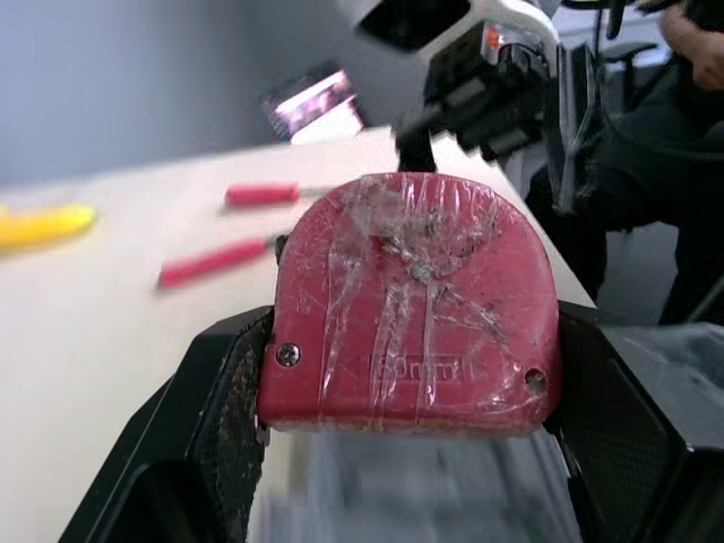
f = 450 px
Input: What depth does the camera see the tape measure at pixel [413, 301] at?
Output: 8.4 cm.
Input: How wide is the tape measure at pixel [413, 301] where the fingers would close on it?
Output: 5.5 cm.
